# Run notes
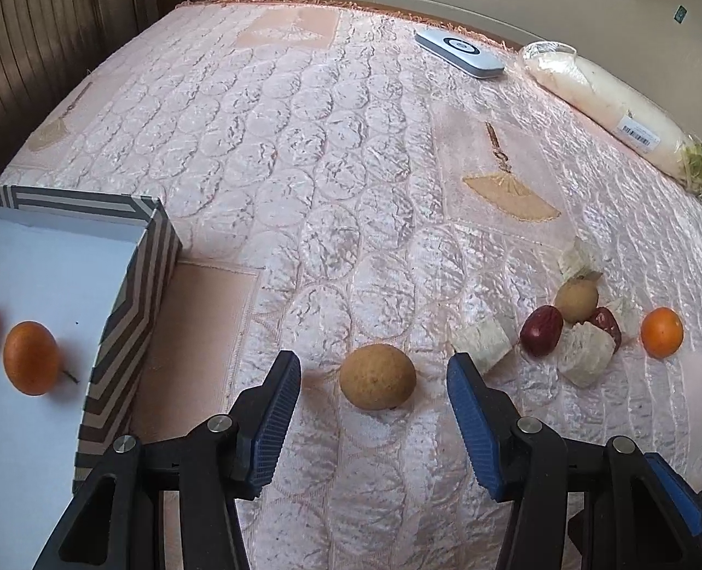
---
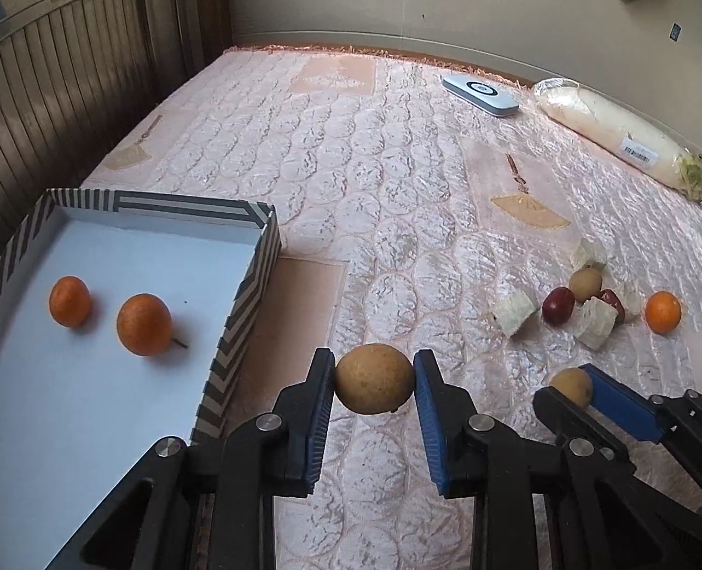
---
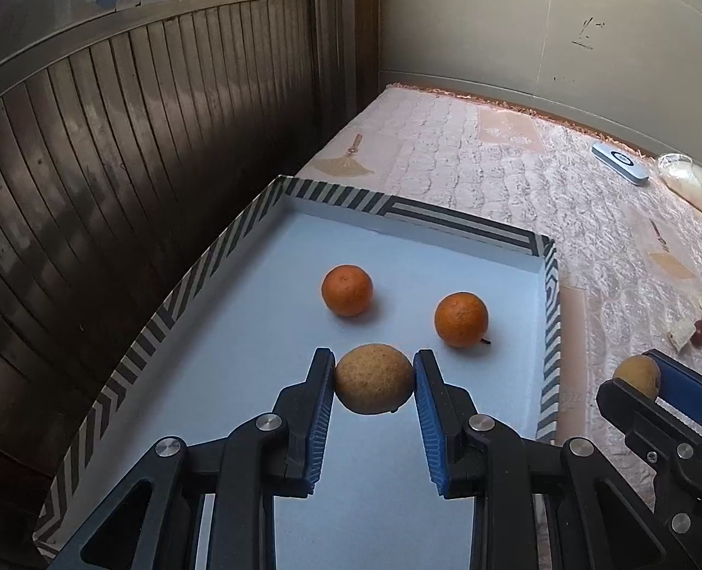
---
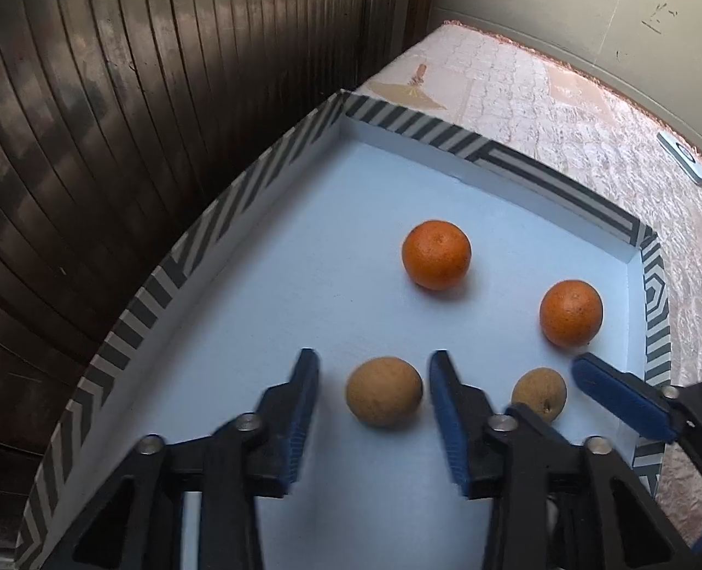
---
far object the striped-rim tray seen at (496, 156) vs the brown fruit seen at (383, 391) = The striped-rim tray
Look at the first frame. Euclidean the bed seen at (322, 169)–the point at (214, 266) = 8.3cm
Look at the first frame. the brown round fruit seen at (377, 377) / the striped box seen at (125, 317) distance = 9.6cm
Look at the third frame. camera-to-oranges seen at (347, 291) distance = 19.9cm
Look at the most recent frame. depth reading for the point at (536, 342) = 14.5cm
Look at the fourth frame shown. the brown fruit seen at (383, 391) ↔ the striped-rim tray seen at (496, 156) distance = 14.8cm
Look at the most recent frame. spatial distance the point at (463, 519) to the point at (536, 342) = 9.0cm
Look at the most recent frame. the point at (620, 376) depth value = 9.9cm
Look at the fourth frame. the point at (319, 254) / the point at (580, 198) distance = 15.6cm
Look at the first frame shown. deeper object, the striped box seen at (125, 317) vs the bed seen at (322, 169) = The bed
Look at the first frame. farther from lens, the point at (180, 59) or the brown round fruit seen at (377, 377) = The point at (180, 59)
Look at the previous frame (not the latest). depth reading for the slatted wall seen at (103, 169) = 22.2cm
